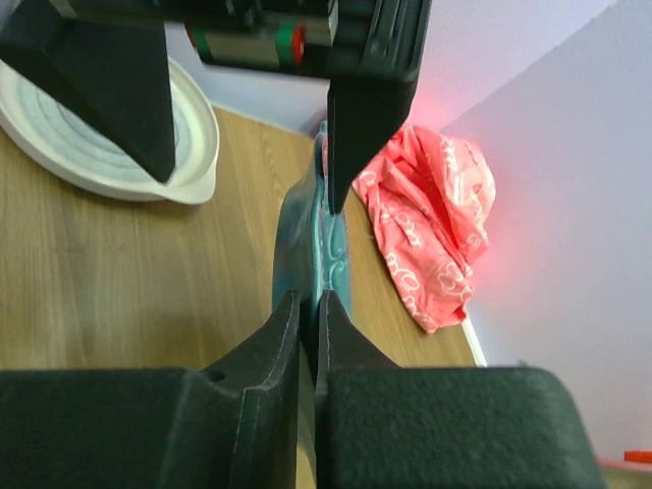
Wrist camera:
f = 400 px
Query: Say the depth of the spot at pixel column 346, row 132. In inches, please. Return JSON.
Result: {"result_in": 5}
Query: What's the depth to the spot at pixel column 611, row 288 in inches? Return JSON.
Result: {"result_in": 21}
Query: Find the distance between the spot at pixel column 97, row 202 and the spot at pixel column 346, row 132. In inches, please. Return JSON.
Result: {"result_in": 11}
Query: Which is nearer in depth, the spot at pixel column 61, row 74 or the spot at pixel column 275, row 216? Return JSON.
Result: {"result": "spot at pixel column 61, row 74"}
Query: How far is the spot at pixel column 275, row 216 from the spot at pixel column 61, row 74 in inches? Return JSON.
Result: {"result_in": 13}
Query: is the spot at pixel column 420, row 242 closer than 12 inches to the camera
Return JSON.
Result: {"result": false}
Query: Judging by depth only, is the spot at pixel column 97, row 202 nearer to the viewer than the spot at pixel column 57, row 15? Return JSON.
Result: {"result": false}
